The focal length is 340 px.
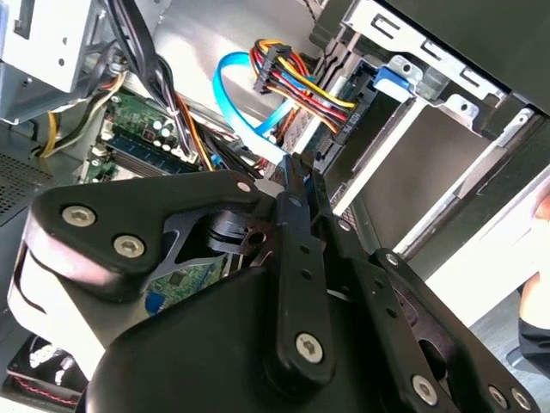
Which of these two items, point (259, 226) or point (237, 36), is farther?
point (237, 36)

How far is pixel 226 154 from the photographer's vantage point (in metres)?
0.28

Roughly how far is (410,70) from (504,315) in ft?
6.12

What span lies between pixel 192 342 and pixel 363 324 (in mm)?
42

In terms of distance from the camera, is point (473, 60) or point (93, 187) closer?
point (93, 187)

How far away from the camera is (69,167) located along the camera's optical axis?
33.8 cm

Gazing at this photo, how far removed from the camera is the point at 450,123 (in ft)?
0.77

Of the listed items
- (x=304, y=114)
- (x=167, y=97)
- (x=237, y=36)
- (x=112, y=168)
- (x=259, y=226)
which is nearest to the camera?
(x=259, y=226)

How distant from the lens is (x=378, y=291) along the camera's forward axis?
0.296 ft

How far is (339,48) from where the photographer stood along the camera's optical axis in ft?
0.75

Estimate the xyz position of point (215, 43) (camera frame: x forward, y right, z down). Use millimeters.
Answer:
(298, -52, -142)

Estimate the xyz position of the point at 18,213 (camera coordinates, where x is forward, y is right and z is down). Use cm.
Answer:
(26.8, -20.3, 0.7)

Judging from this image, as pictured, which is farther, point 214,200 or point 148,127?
point 148,127

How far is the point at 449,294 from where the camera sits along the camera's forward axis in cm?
44.1

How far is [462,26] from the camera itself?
135mm

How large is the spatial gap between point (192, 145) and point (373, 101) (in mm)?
163

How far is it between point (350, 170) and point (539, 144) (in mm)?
88

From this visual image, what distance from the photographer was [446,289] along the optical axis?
1.430 feet

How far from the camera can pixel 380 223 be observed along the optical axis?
0.28 metres

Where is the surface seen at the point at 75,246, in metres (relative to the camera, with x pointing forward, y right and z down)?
(0.065, -0.038, 0.008)

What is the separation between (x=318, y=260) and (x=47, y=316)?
0.213 ft

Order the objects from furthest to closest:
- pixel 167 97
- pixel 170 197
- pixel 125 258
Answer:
pixel 167 97 > pixel 170 197 > pixel 125 258
